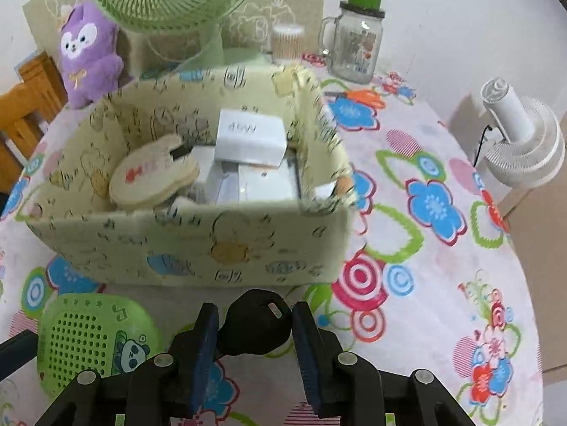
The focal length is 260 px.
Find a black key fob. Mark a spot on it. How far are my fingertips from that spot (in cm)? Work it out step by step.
Where the fingertips would meet: at (256, 316), depth ≈ 12.9 cm
Black key fob: at (256, 327), depth ≈ 11.6 cm
Forward = object depth - fingertip depth = 11.6 - 12.9 = -1.3 cm
Right of the fingertips ≈ 0.0 cm
Down from the fingertips ≈ 0.2 cm
Distance = √(forward² + right² + down²) = √((-1.3)² + 0.0² + 0.2²) = 1.3 cm
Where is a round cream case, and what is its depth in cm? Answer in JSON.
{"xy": [154, 177], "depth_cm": 18.8}
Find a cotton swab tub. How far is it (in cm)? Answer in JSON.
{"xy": [287, 40], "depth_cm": 33.6}
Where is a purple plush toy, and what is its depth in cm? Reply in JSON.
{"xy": [87, 53], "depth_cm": 28.2}
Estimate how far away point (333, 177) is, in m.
0.128
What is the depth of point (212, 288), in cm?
19.7
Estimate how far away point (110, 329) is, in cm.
11.6
